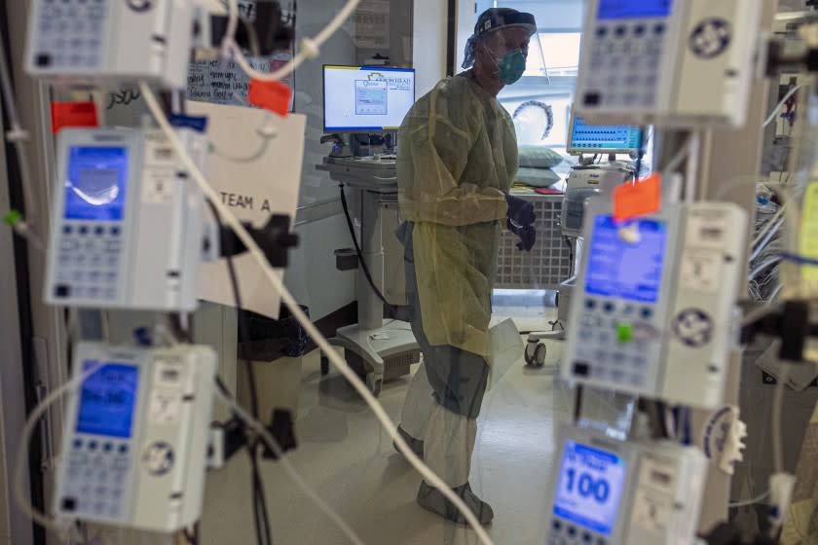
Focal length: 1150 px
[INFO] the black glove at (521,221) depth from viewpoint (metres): 4.999
